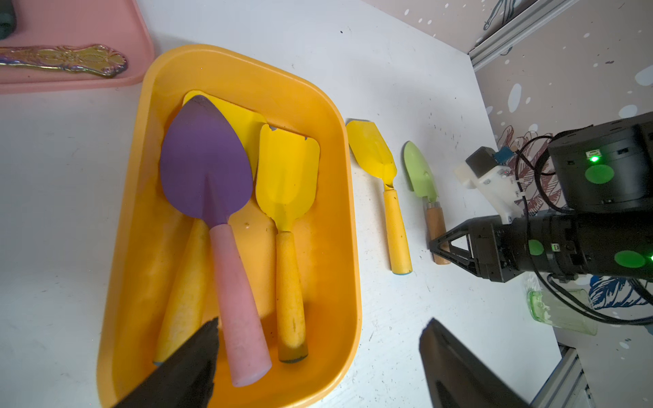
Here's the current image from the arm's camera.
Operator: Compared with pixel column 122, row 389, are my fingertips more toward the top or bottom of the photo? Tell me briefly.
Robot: The fingertips are closer to the top edge than pixel column 122, row 389.
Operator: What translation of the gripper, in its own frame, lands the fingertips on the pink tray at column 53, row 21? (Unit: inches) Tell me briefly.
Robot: Go 8.5 inches left, 4.9 inches up and 6.3 inches forward.
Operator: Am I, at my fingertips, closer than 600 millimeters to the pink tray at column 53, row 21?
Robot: Yes.
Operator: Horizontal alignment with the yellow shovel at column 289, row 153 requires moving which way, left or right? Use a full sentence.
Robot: To grasp the yellow shovel at column 289, row 153, the jaws have to slide left.
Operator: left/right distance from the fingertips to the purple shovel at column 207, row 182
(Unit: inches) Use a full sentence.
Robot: Seen from the wrist camera, the purple shovel at column 207, row 182 is offset from the fingertips by 3.8 inches left.
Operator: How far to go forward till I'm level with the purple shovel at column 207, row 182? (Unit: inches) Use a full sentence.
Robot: In the gripper's forward direction, the gap from the tips to the purple shovel at column 207, row 182 measures 4.6 inches.
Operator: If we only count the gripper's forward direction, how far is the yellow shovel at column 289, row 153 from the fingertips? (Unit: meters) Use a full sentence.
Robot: Looking down the gripper's axis, the fingertips are behind the yellow shovel at column 289, row 153 by 0.170 meters.
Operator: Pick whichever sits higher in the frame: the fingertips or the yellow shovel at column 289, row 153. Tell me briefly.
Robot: In the frame, the yellow shovel at column 289, row 153 appears higher than the fingertips.
